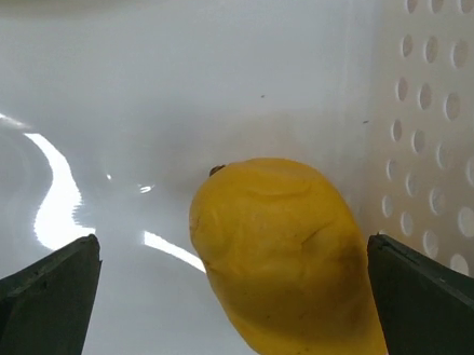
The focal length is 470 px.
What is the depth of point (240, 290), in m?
0.147
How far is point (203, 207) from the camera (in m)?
0.153
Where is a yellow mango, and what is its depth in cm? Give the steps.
Position in the image: (276, 237)
Opposite edges: (219, 300), (363, 238)
Apparent size = √((363 − 219)² + (300 − 238)²) = 157 px
Actual size ≈ 5.1 cm
Depth = focal length × actual size ÷ apparent size = 470 × 5.1 ÷ 157 = 15.3 cm
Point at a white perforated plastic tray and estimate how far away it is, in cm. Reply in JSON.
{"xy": [16, 105], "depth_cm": 17.4}
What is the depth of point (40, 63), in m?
0.170
